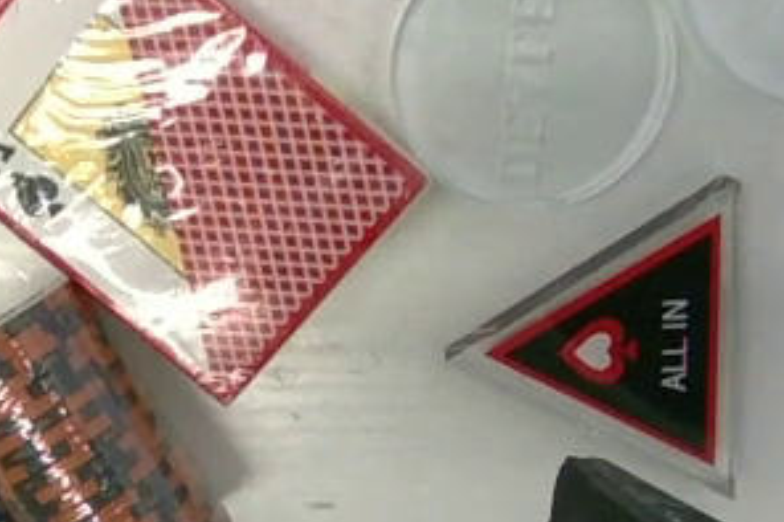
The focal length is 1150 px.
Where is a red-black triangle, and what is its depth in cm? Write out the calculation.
Pixel: (623, 345)
Opposite edges: (518, 331), (719, 338)
Size in the image = sqrt((719 - 518)**2 + (338 - 331)**2) = 201 px
True size ~ 4.2 cm
Depth = focal length * true size / size in the image = 1150 * 4.2 / 201 = 24.0 cm
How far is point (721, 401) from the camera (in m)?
0.249
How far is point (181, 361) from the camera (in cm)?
24.7
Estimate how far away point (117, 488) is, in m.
0.240
